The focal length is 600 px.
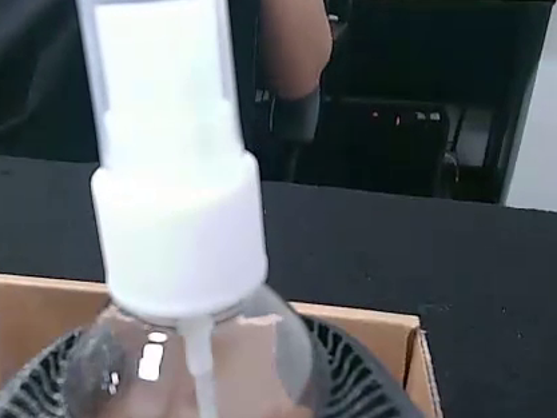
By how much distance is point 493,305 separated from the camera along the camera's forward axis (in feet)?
0.842

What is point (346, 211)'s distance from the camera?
316 millimetres

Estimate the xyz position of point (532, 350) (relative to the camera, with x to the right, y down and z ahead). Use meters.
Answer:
(0.094, 0.053, 0.234)

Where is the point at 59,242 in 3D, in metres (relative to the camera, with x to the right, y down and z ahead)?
(-0.107, 0.016, 0.289)

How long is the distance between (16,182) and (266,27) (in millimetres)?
505

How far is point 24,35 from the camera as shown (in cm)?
51.3

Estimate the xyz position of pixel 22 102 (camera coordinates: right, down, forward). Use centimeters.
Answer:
(-24.0, -10.0, 55.5)

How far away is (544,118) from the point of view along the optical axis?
170.4 cm

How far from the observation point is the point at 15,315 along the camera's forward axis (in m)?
0.189

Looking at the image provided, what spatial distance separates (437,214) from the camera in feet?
1.037

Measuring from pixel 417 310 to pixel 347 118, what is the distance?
1.528 m

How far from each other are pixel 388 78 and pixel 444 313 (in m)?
1.596

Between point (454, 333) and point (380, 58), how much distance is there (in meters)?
1.577

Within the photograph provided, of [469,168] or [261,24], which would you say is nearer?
[261,24]

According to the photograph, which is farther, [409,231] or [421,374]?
[409,231]

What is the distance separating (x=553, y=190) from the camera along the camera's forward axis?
1.705 m

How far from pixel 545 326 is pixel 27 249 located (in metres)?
0.229

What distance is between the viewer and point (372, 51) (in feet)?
5.635

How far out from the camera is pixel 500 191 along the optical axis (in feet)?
6.170

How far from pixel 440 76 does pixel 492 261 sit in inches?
62.96

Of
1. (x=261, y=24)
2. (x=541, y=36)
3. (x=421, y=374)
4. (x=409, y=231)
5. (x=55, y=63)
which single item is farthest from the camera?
(x=541, y=36)

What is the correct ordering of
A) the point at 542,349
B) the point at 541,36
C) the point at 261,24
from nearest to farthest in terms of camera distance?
the point at 542,349
the point at 261,24
the point at 541,36

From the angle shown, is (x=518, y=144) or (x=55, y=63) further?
(x=518, y=144)
